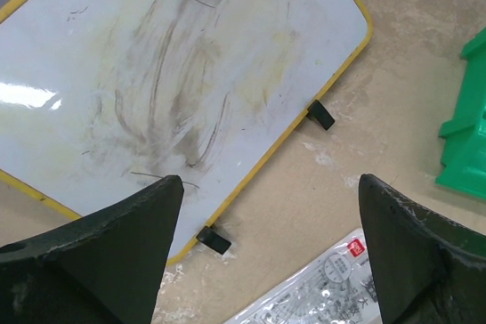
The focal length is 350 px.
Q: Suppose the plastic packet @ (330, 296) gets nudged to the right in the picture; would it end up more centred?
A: No.
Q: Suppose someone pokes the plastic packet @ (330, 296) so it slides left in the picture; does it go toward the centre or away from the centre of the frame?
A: Toward the centre.
